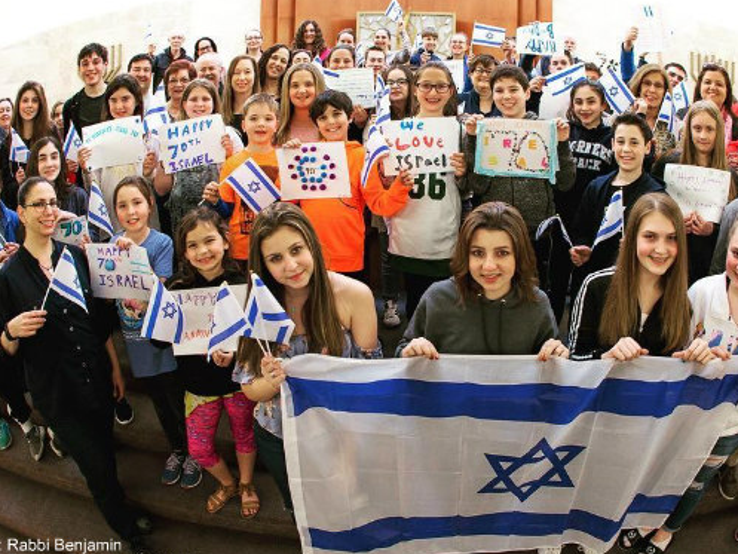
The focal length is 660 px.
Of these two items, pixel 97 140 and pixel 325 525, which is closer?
pixel 325 525

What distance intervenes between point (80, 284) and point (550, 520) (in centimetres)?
231

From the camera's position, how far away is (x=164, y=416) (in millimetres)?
3534

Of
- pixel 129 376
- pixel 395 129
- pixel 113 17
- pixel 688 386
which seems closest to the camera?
pixel 688 386

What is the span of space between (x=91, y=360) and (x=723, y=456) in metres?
2.84

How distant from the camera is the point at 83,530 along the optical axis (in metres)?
3.69

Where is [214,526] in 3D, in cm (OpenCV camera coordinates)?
(-80, 130, 353)

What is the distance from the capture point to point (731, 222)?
3123mm

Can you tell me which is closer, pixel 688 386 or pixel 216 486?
pixel 688 386

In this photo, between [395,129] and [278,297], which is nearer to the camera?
[278,297]

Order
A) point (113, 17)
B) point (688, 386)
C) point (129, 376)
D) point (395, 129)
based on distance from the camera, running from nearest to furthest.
point (688, 386) < point (395, 129) < point (129, 376) < point (113, 17)

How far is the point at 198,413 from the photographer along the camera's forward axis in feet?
10.3

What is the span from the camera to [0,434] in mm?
4171

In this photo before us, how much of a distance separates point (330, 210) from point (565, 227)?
1.34 m

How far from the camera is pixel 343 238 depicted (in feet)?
11.6

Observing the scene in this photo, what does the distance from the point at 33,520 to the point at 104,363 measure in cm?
132

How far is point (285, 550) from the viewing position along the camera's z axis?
11.2ft

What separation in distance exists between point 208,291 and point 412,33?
312 inches

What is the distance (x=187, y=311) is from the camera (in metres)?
2.88

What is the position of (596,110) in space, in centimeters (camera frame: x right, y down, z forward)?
(130, -95, 366)

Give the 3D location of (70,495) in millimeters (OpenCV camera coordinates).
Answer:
(-1691, 1245, 3929)

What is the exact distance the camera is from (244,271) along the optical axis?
3.15 meters

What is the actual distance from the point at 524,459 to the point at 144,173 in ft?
9.07
